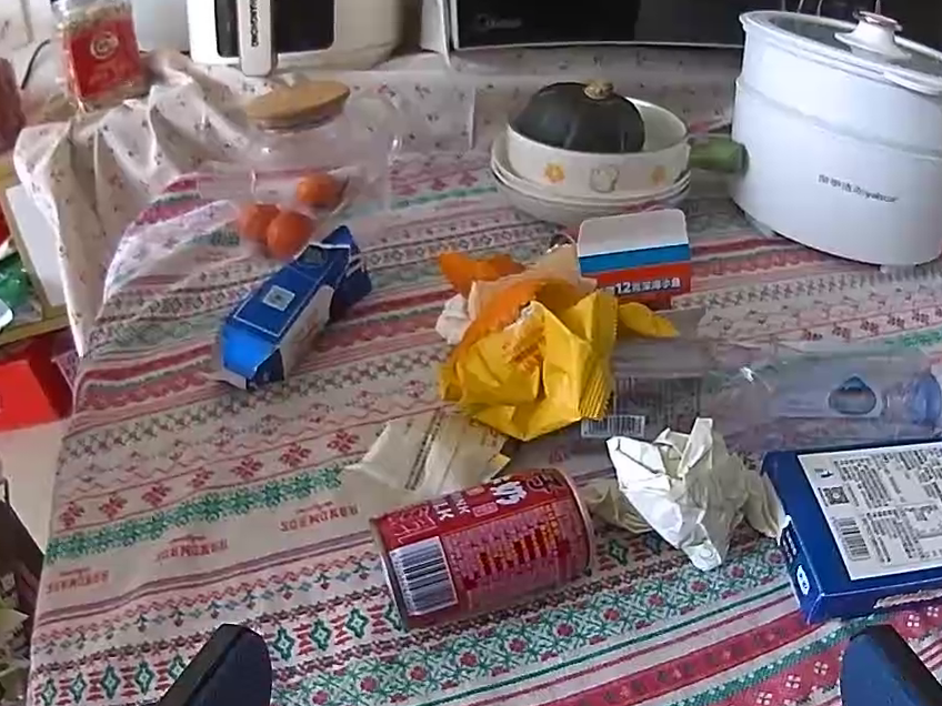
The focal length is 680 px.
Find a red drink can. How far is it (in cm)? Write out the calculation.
Position in the image: (479, 550)
Opposite edges: (388, 577), (587, 515)
Apparent span = √((587 - 388)² + (577 - 515)²) = 208 px
True span ≈ 8.3 cm
Distance from the camera = focal length · true span / apparent span = 680 · 8.3 / 208 = 27.1 cm
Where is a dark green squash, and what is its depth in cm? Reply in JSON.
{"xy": [565, 113], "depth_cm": 47.7}
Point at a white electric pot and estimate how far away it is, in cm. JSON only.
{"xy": [861, 129], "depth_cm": 43.1}
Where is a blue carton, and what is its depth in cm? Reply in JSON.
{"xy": [887, 525], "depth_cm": 29.4}
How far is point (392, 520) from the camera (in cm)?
26.3
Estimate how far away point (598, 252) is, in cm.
36.4
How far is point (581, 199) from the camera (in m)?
0.50
